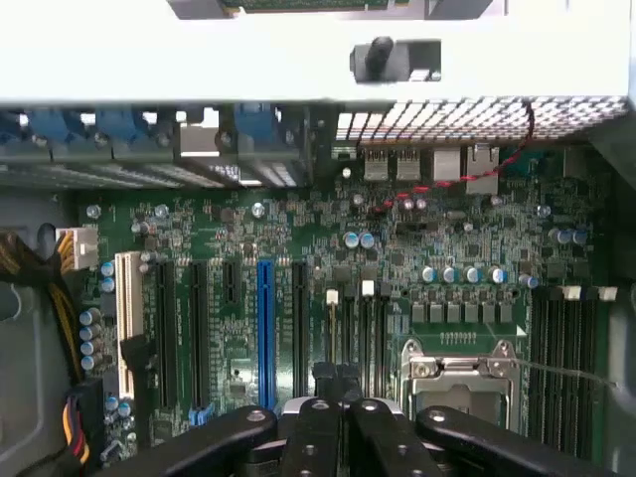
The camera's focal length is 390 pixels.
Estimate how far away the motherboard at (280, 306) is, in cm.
23.8
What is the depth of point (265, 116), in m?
0.112
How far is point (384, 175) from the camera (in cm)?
21.8
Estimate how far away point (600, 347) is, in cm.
23.6
